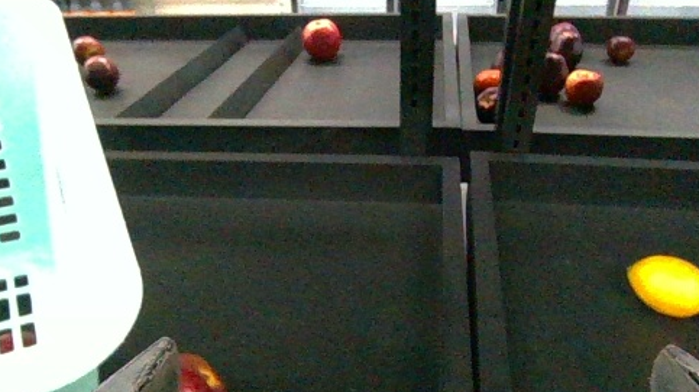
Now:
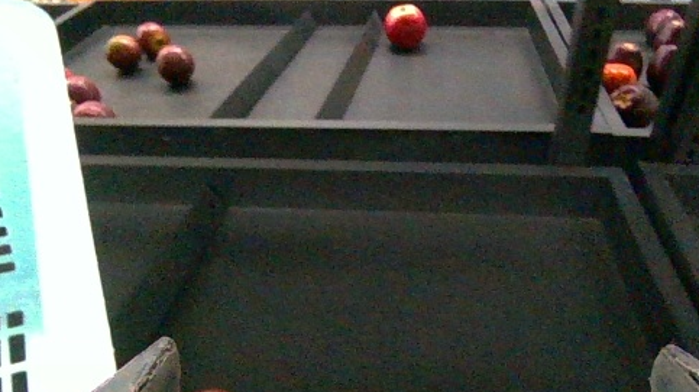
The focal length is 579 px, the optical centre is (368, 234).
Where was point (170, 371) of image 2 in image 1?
on the gripper
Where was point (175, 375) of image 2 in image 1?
on the gripper
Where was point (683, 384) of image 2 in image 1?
on the gripper
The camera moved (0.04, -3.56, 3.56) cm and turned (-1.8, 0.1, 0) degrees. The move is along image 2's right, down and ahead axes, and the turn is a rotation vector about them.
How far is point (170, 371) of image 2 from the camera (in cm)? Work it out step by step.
Same point in image 1: it moves with the camera, so can't triangulate
Depth ≈ 9.4 cm
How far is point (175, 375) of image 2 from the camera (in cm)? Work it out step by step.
Same point in image 1: it moves with the camera, so can't triangulate
Depth ≈ 9.7 cm
